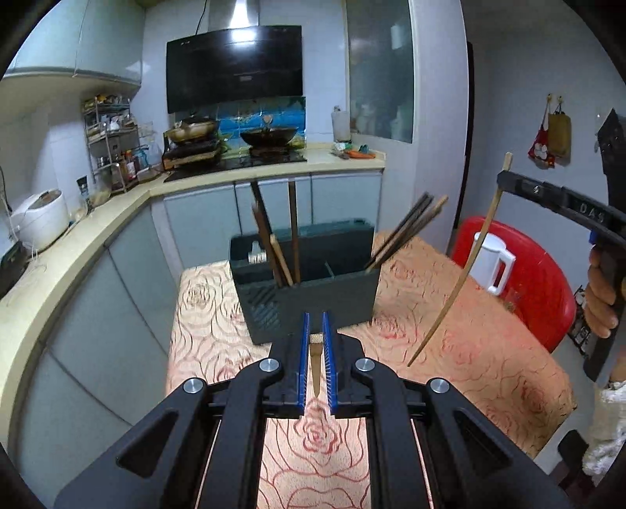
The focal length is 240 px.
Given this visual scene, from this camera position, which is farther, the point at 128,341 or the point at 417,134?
the point at 417,134

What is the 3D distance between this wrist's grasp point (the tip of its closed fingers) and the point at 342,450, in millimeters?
220

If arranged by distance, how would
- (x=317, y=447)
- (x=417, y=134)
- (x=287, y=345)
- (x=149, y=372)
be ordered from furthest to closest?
(x=417, y=134)
(x=149, y=372)
(x=317, y=447)
(x=287, y=345)

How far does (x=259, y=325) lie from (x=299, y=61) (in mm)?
1517

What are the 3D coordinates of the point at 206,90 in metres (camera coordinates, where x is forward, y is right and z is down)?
(1.075, -0.629, -1.008)

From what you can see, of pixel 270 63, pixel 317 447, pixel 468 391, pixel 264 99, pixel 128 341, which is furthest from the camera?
pixel 264 99

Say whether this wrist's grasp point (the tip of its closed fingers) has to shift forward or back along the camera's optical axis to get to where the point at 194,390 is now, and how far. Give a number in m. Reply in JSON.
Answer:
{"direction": "back", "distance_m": 0.071}

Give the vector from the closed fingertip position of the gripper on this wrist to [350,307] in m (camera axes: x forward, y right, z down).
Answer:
(0.243, 0.060, 0.040)

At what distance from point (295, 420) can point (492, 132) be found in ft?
8.118

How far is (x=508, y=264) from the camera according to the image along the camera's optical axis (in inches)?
24.29

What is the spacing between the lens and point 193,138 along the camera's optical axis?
102.7cm

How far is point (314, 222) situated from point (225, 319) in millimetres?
898

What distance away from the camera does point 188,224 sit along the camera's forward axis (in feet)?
3.533

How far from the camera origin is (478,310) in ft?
1.327

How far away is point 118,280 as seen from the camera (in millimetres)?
642

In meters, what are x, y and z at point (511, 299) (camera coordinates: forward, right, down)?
(0.619, 0.695, 0.139)

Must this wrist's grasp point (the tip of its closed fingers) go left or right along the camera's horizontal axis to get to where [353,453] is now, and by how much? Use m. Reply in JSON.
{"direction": "right", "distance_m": 0.050}

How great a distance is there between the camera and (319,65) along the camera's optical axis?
122.9 centimetres

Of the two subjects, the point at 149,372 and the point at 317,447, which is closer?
the point at 317,447

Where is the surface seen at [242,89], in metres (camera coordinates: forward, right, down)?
(1.136, -0.418, -1.017)

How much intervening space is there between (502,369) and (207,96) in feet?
5.609

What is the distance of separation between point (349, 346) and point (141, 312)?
996mm

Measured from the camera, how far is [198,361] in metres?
0.334

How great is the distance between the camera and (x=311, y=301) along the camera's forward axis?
1.120ft

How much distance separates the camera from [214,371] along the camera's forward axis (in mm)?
322

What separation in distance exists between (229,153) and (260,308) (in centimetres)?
143.6

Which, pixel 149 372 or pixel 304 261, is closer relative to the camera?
pixel 304 261
